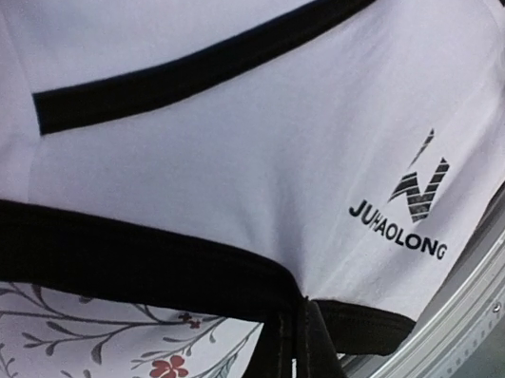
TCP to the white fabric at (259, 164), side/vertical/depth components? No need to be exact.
The TCP reaches the white fabric at (259, 164) after a tool-frame translation of 0 in left, 2 in up and 1 in forward.
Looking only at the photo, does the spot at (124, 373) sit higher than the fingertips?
No.
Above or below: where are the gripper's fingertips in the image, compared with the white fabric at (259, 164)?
The gripper's fingertips appear below the white fabric at (259, 164) in the image.
